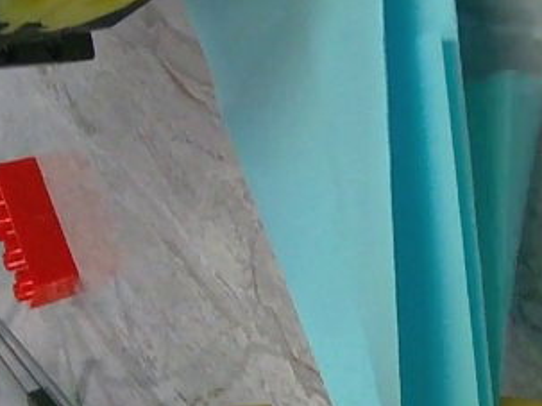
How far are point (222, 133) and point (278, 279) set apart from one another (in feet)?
0.124

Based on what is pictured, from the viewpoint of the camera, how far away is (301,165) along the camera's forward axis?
135 mm

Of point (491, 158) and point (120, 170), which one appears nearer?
point (491, 158)

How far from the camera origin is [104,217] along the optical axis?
277 mm

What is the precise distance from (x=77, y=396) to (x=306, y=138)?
0.329 m

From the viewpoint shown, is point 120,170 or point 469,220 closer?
point 469,220

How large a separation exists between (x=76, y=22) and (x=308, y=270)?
66 millimetres

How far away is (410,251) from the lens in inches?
3.74

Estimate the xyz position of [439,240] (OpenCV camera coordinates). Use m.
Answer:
(0.022, 0.005, 0.091)

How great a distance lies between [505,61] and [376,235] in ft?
0.103

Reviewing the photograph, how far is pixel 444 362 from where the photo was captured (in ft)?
0.300

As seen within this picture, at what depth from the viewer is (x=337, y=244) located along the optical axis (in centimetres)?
12.6

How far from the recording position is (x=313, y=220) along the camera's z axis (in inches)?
5.26

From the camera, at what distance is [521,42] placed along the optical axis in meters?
0.088

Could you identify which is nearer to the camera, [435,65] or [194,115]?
[435,65]

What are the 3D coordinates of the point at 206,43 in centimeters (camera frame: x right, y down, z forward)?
(-1.4, -3.6, 16.0)

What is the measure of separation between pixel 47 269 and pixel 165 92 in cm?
16.6

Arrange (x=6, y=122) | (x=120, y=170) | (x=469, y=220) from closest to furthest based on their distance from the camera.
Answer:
1. (x=469, y=220)
2. (x=120, y=170)
3. (x=6, y=122)

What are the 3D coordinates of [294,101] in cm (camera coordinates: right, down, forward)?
(0.5, -1.9, 13.2)

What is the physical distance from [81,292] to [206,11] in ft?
0.709

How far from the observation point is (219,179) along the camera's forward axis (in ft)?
0.589

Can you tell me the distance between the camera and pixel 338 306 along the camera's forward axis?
5.11 inches

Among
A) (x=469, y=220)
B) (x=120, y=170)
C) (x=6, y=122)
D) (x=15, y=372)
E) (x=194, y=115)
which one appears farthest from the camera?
(x=15, y=372)
